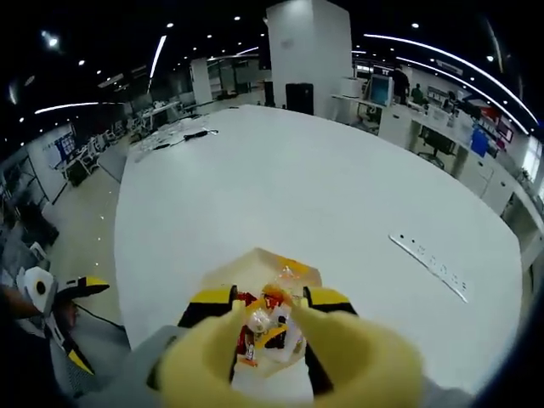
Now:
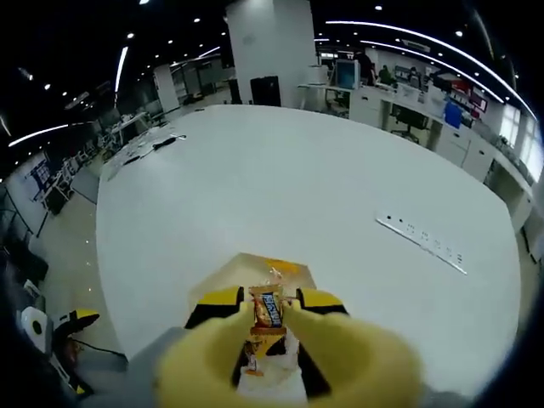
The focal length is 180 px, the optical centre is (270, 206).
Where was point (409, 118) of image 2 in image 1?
[436, 142]
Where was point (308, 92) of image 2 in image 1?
[342, 103]
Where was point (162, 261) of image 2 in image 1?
[180, 245]
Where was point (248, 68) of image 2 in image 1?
[284, 72]
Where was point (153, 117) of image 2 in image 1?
[185, 108]
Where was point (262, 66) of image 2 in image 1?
[298, 72]
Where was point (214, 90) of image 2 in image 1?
[249, 89]
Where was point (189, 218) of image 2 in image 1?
[213, 210]
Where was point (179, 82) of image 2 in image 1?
[215, 77]
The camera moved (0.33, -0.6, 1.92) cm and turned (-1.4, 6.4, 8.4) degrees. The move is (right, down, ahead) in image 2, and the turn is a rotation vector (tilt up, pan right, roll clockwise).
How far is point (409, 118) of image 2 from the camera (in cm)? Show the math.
Same point in image 1: (436, 142)
Lens distortion: too large to triangulate
Depth: about 186.6 cm
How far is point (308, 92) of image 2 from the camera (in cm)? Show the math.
Same point in image 1: (342, 103)
Lens distortion: too large to triangulate
Depth: about 229.8 cm
